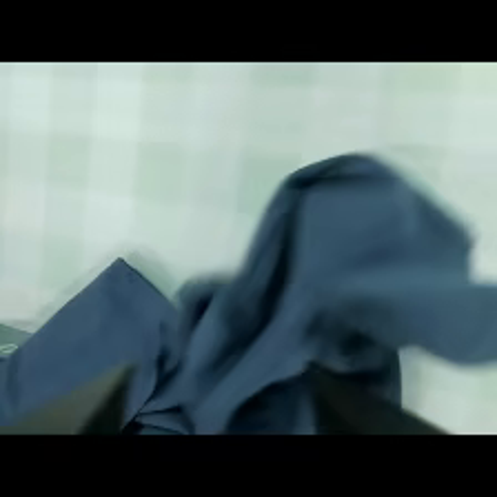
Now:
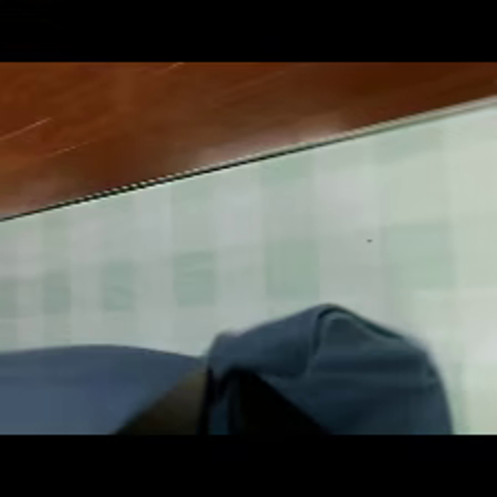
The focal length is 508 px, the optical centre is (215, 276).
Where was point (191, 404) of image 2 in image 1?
on the gripper
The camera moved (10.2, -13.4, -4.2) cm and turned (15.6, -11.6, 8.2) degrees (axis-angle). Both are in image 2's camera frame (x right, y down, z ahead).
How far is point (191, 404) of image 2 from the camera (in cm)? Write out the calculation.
In image 1: it moves with the camera, so can't triangulate
Depth by eye ≈ 15.0 cm
